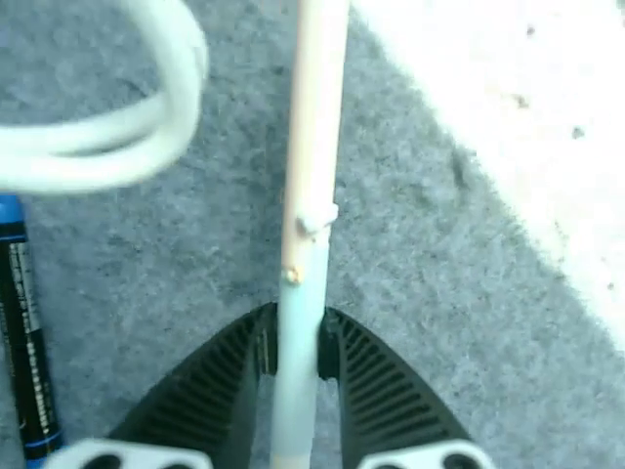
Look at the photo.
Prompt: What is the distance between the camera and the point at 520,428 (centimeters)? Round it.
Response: Roughly 17 centimeters.

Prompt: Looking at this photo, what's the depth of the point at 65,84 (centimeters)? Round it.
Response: Roughly 14 centimeters.

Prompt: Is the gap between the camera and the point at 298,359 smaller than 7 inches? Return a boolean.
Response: True

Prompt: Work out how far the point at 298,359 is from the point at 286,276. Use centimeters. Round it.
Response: Roughly 2 centimeters.

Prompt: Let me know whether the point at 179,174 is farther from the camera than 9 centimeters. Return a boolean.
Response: True

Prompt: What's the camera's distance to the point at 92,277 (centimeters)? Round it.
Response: Roughly 15 centimeters.

